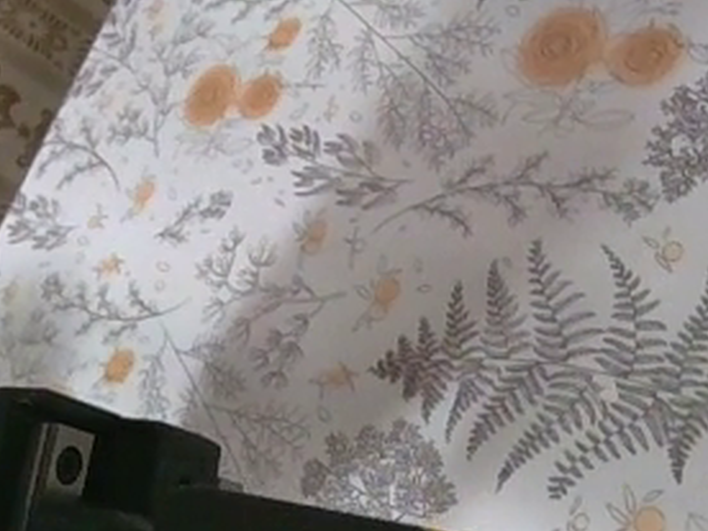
Say which is more distant from the camera: the spot at pixel (x=201, y=357) or the spot at pixel (x=632, y=21).
spot at pixel (x=201, y=357)
Say which is more distant from the camera: the spot at pixel (x=593, y=388) or the spot at pixel (x=286, y=129).
spot at pixel (x=286, y=129)
Tell me how far into the scene the spot at pixel (x=601, y=183) sits, measured from the camera. In cm, please. Roughly is fine. Leave out the unit.
40
For this image, determine the depth of the spot at pixel (x=539, y=473). In cm, please. Roughly is fine. Leave out the unit.
37
Quick one: depth of the spot at pixel (x=673, y=47)? In cm, please. Roughly is fine. Leave out the unit.
41
If you measured straight from the spot at pixel (x=673, y=47) to the spot at pixel (x=201, y=357) with a ruler, what would you get? In cm, please. Roughly is fine. Leave out the unit.
26
